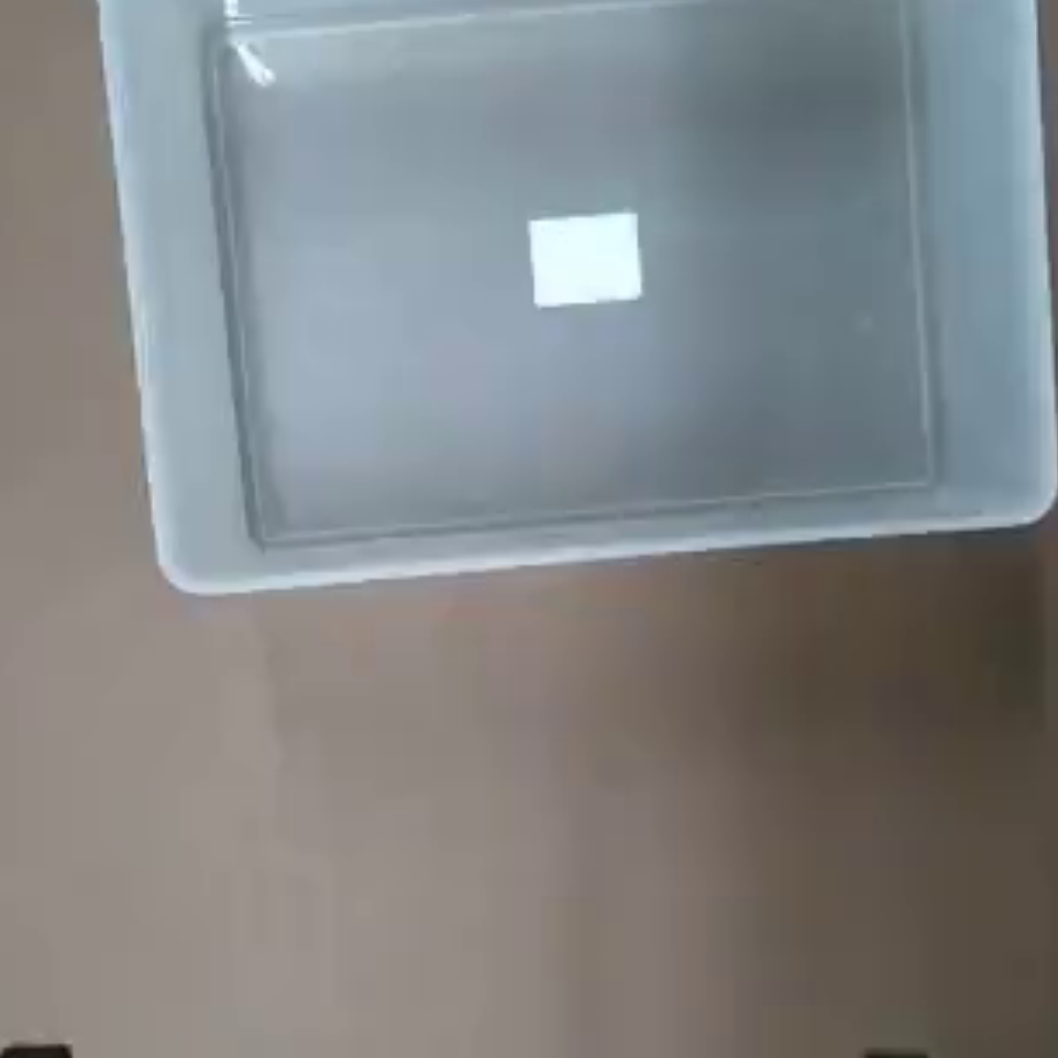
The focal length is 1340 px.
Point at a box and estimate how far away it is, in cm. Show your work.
Location: (170, 501)
Opposite edges: (126, 248), (1043, 171)
Size in the image = √((1043 − 126)² + (248 − 171)²) = 920 px
Physical size ≈ 32.3 cm
Depth = focal length × physical size ÷ size in the image = 1340 × 32.3 ÷ 920 = 47.0 cm
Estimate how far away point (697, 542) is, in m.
0.480
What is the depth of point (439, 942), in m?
0.594
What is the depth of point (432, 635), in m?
0.581
